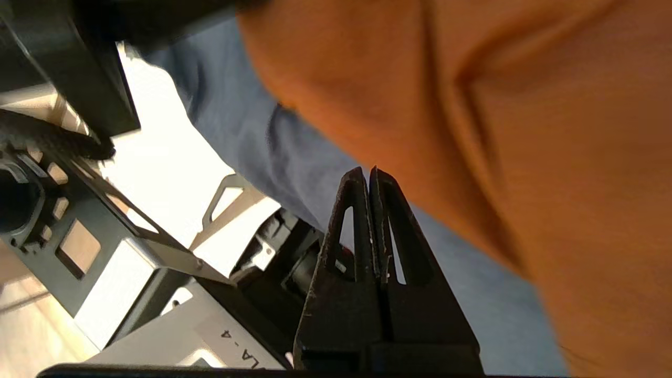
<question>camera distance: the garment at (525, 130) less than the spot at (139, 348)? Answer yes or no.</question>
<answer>yes</answer>
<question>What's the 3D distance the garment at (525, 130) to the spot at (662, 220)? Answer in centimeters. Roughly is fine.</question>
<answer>approximately 6 cm</answer>
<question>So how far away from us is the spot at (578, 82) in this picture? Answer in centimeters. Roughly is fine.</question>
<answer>approximately 13 cm</answer>
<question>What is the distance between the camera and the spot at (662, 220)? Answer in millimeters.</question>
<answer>approximately 128 mm</answer>
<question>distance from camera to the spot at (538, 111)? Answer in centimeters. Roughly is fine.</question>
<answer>approximately 14 cm</answer>
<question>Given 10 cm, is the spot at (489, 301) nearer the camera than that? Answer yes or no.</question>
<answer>no</answer>
